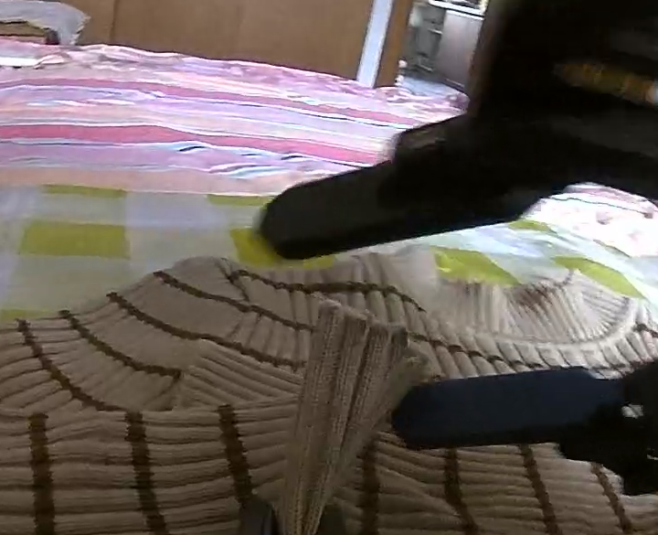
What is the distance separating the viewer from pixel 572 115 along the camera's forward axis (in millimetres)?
95

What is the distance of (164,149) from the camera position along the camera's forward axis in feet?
1.849

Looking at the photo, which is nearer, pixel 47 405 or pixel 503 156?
pixel 503 156

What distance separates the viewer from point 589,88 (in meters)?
0.094

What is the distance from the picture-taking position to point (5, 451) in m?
0.165

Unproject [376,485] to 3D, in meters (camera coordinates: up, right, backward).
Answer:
(-0.059, 0.013, -0.181)

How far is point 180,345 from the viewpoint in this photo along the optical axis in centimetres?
24.2

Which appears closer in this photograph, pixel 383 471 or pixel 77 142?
pixel 383 471

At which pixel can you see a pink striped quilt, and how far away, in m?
[107, 111], 0.659 m

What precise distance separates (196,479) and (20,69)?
0.819 metres

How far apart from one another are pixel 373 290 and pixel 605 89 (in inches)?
8.79

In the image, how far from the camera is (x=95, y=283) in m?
0.292

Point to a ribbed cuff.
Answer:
[343, 394]

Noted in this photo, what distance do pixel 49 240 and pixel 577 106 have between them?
29.7 centimetres

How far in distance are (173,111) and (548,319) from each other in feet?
1.600

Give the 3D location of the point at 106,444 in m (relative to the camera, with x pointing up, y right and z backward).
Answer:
(-0.047, -0.061, -0.175)

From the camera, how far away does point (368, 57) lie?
2444 millimetres

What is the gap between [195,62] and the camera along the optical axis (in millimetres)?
1047

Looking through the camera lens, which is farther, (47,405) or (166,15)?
(166,15)
